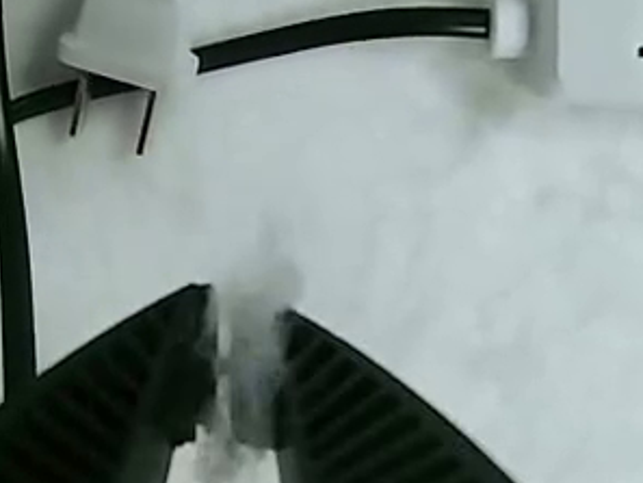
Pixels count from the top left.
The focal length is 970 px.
Q1. What's the distance from my viewpoint to pixel (594, 107)?
1. 18.2 centimeters
2. 39.7 centimeters
3. 8.3 centimeters
4. 86.8 centimeters
A1. 1. 18.2 centimeters

Q2. Please compute the straight-line distance between pixel (594, 107) and pixel (234, 235).
1. 4.1 centimeters
2. 7.1 centimeters
3. 2.4 centimeters
A2. 2. 7.1 centimeters

Q3. Pixel (169, 46) is how far from the camera?
1. 16.1 centimeters
2. 27.9 centimeters
A3. 1. 16.1 centimeters

Q4. How far apart, point to point, are pixel (304, 297) and pixel (169, 46)?
1. 9.2 centimeters
2. 3.2 centimeters
3. 5.4 centimeters
A4. 3. 5.4 centimeters

Q5. is pixel (512, 235) further away than 12 centimeters from cam
1. Yes
2. No
A5. 1. Yes

Q6. Give an estimate of the distance between pixel (48, 42) and pixel (486, 235).
1. 44.7 centimeters
2. 26.1 centimeters
3. 15.2 centimeters
4. 8.9 centimeters
A6. 4. 8.9 centimeters

Q7. Pixel (486, 235) — depth?
1. 39.8 centimeters
2. 18.4 centimeters
A7. 2. 18.4 centimeters

